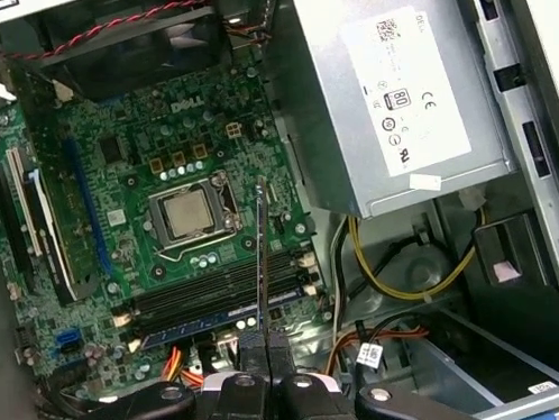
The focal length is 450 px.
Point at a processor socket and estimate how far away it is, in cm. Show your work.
Pixel: (192, 212)
Opposite edges: (153, 226), (234, 199)
Apparent size = √((234 − 153)² + (226 − 199)²) = 85 px
Actual size ≈ 6.7 cm
Distance from the camera = focal length × actual size / apparent size = 450 × 6.7 / 85 = 35.5 cm
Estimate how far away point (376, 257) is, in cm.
36.3
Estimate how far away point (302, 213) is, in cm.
35.5
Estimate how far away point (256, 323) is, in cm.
34.5
